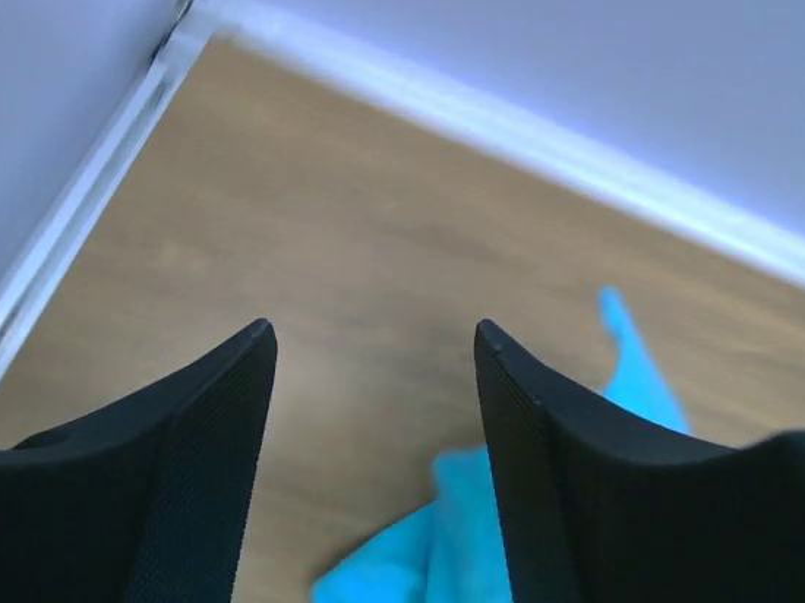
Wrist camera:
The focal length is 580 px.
The cloth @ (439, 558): nearer than 9 cm to the end effector's fingertips? (Y/N)

N.

